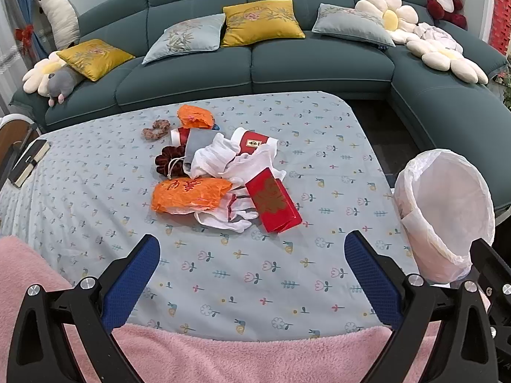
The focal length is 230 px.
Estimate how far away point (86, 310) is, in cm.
5.1
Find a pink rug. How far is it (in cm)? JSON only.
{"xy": [166, 353], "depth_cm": 20.3}
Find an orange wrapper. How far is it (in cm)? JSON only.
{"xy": [201, 193], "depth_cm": 35.4}
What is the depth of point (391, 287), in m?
0.065
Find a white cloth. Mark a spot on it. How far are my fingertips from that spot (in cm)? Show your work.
Where the fingertips would meet: pixel (250, 226), depth ≈ 13.1 cm
White cloth: pixel (211, 159), depth ≈ 39.2 cm
Forward = object depth − fingertip depth = 39.2 − 13.1 = 26.1 cm
Right of the fingertips ≈ -6.7 cm
Down from the fingertips ≈ -4.8 cm
Straight-line distance = √(forward² + right² + down²) = √(26.1² + (-6.7)² + (-4.8)²) = 27.4 cm
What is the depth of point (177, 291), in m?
0.281
